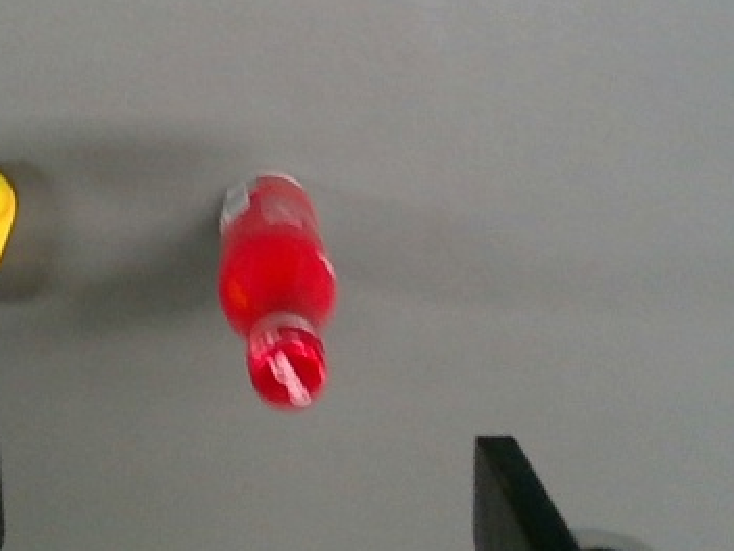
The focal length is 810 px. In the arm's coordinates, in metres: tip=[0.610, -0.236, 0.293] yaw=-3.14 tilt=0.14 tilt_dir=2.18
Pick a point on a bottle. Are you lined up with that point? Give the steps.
Bottle: at (276, 274)
Spot straight below the gripper: (220, 144)
Gap right in the image ≈ 0.021 m
Gap up in the image ≈ -0.028 m
Image right, in the arm's axes = (cos(yaw), sin(yaw)) = (cos(-3.14), sin(-3.14)) = (-1.000, -0.002)
Image up, in the arm's axes = (-sin(yaw), cos(yaw)) = (0.002, -1.000)
Move = gap right · image right + gap up · image up = 0.021 · (-1.000, -0.002) + (-0.028) · (0.002, -1.000) = (-0.021, 0.028) m
New position = tip + move = (0.610, -0.236) + (-0.021, 0.028) = (0.589, -0.208) m
Distance to move = √((-0.021)² + 0.028²) = 0.035 m
Lined up (within 0.02 m)? 0.035 ≥ 0.02, so no
